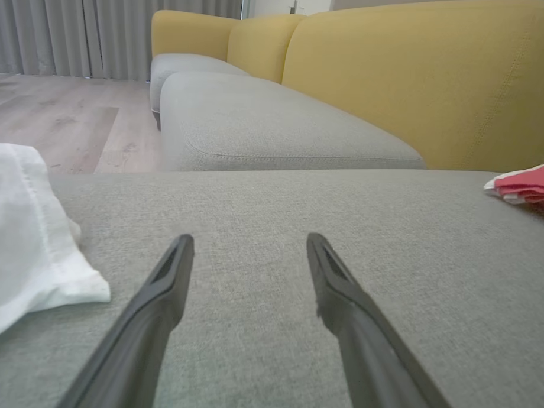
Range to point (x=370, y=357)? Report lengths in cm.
Around 6.2 cm.

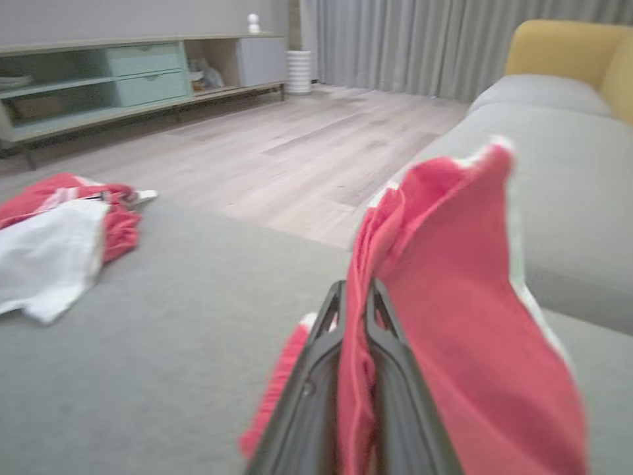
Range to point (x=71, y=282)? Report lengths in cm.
Around 29.5 cm.

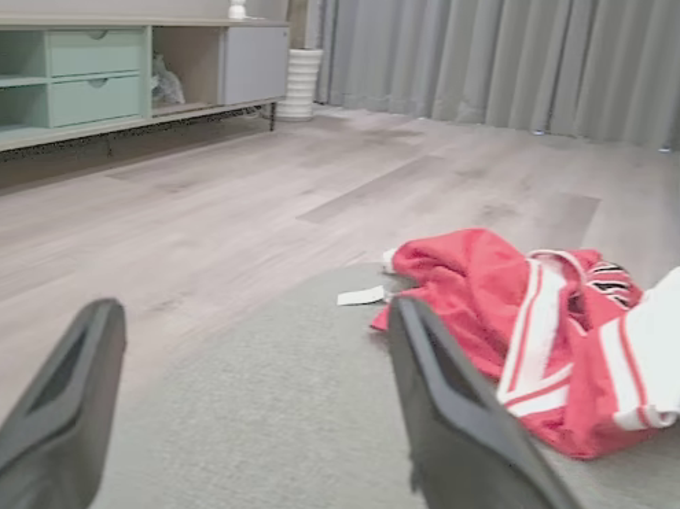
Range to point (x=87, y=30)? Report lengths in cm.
Around 200.8 cm.

